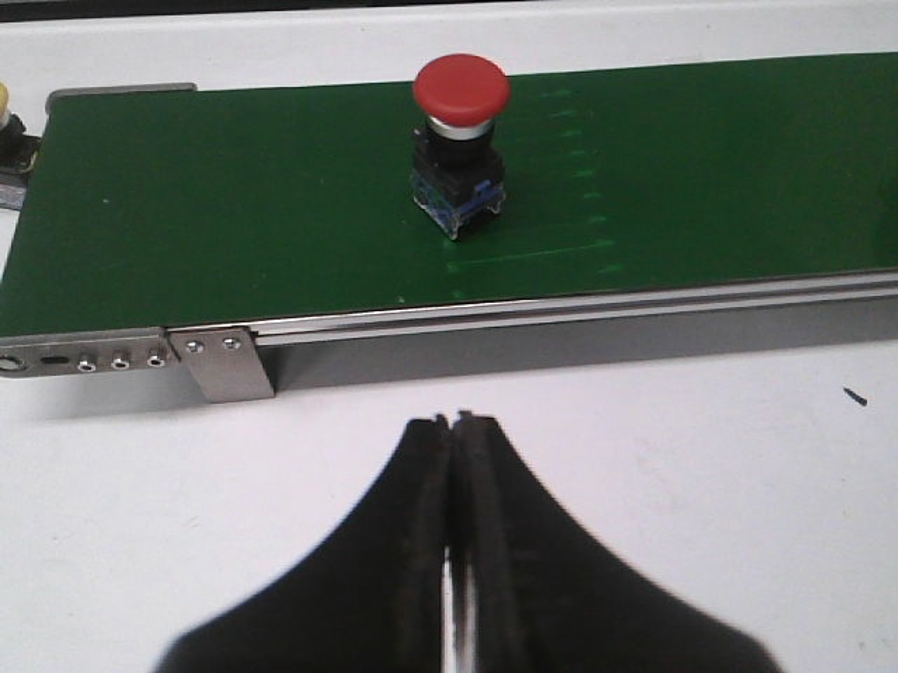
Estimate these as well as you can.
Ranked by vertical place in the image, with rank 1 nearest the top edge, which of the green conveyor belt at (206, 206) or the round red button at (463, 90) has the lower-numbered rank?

The round red button.

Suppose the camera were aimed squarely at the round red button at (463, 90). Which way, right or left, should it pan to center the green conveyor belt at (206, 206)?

Left.

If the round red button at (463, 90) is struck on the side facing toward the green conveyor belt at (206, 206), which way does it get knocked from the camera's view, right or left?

Right.

